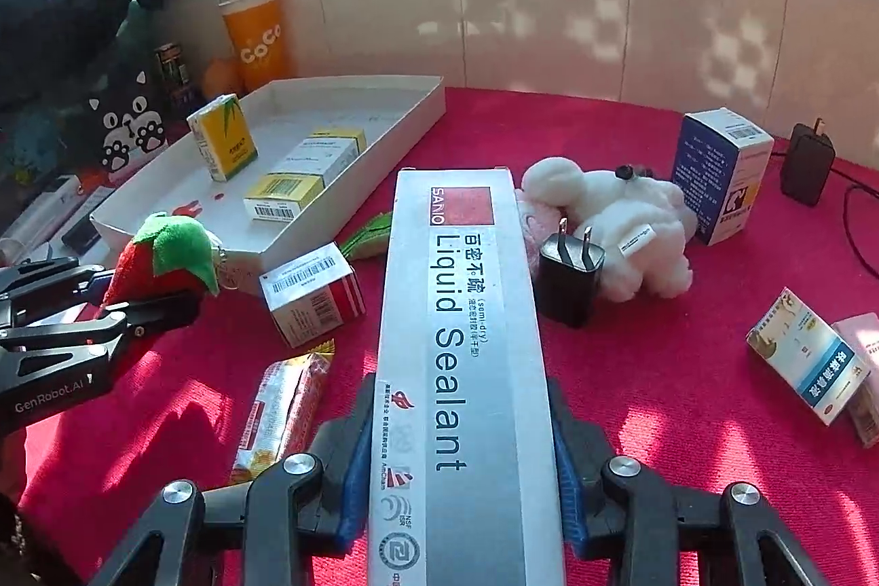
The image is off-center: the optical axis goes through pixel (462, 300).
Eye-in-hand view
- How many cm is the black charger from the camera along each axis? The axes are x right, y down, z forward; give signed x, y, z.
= (5.3, -0.6, 19.4)
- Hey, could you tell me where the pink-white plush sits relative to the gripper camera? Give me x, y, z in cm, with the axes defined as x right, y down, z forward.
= (8.2, -2.8, 20.0)
